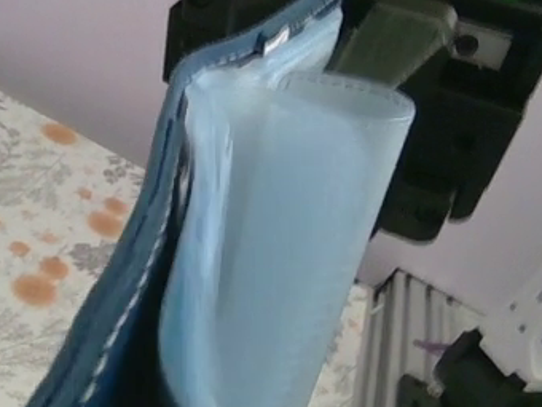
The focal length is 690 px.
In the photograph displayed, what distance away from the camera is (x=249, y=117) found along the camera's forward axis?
4.19 inches

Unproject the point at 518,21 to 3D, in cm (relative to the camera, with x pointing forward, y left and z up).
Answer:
(18.7, -6.0, 4.5)

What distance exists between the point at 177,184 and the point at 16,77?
2.982ft

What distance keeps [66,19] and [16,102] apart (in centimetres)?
12.9

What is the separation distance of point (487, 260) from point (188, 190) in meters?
0.88

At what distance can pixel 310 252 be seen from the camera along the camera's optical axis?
11.1 cm

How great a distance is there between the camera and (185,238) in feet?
0.33

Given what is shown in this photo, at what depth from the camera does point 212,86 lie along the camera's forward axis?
0.11 meters

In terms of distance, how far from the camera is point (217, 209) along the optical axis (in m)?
0.11

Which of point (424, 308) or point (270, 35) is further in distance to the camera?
point (424, 308)

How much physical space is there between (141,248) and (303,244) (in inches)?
1.11

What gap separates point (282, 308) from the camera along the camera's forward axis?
0.11 meters

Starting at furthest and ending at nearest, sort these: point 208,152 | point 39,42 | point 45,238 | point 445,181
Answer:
point 39,42, point 45,238, point 445,181, point 208,152

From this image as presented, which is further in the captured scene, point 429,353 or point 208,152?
point 429,353

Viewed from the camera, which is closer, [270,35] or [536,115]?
[270,35]

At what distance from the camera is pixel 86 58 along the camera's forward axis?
900mm

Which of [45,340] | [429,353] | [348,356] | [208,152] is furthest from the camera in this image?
[429,353]

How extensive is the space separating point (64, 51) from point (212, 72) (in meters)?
0.85

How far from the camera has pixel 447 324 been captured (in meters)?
0.90

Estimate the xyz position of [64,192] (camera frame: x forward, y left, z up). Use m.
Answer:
(0.751, 0.232, 0.013)

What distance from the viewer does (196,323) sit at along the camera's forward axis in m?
0.10

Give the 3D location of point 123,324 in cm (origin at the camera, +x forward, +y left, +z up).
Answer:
(8.7, 1.9, -1.6)

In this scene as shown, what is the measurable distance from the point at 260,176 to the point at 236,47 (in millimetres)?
26
